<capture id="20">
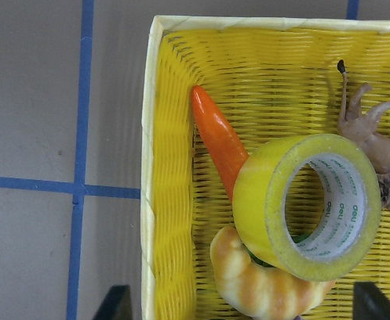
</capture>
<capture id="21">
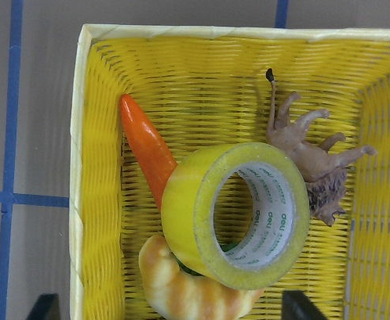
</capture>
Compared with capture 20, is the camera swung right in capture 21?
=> yes
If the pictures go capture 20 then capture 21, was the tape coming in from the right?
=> yes
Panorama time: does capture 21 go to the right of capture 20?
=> yes
